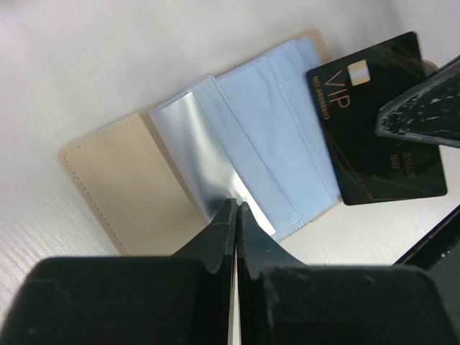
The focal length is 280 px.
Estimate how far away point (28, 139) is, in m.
0.133
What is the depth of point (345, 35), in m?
0.176
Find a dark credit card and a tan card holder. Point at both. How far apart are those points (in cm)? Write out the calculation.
Dark credit card: pixel (377, 169), depth ≈ 15.6 cm
Tan card holder: pixel (120, 167), depth ≈ 14.5 cm
Gap across the image ≈ 13.9 cm
Depth gap = 15.6 - 14.5 = 1.1 cm
Distance = sqrt(gap across the image^2 + depth gap^2) = sqrt(13.9^2 + 1.1^2) = 13.9 cm
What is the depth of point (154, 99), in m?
0.148
